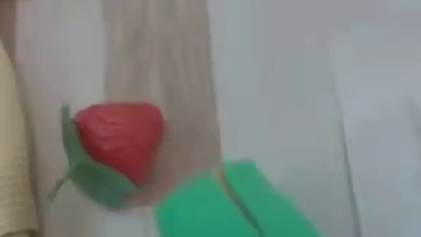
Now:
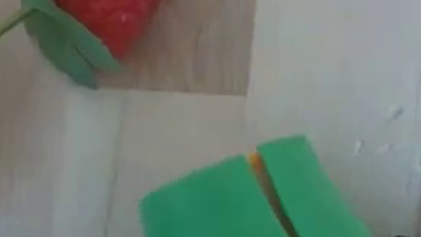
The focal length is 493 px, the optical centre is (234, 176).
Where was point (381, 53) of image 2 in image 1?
[306, 145]
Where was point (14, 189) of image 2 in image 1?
out of view
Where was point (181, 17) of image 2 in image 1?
[174, 152]
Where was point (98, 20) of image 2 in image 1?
[120, 163]
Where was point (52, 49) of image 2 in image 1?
[93, 188]
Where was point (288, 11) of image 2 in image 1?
[241, 132]
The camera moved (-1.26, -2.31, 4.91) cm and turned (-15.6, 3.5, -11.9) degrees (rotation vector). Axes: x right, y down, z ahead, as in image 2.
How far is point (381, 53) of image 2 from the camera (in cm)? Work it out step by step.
Match in image 1: (306, 145)
Lens distortion: small
Corrected for the turn = (306, 145) rotated by (15.6, -3.5, 11.9) degrees = (298, 20)
Shift in x = 298 − 381 = -83 px
Pixels from centre = 298 − 234 = 64 px
Depth = (focal length × move right − pixels from centre × move ahead) ÷ shift = (493 × (-1.26) − 64 × 4.91) ÷ (-83) = (-621.18 − 314.24) ÷ (-83) = -935.42 ÷ (-83) = 11.3 cm
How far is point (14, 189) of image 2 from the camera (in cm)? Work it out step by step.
Match in image 1: out of view, so can't triangulate
Estimated depth ≈ 12.6 cm
